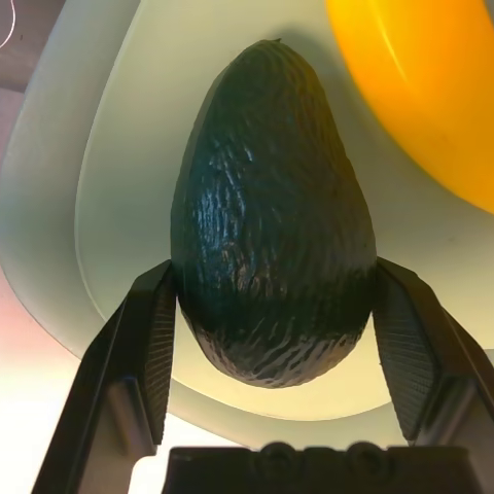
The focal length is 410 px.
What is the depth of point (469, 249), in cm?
14.7
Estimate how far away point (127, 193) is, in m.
0.143
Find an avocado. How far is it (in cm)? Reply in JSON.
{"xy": [272, 216], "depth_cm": 9.6}
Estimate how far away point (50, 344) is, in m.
0.170
